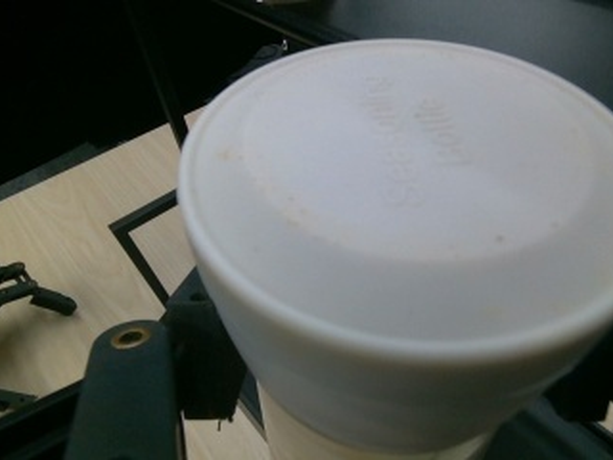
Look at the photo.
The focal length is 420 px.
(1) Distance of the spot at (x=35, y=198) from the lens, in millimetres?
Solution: 552 mm
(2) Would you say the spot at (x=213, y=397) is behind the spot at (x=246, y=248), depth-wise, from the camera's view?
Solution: Yep
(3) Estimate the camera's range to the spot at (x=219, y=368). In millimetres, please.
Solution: 77 mm
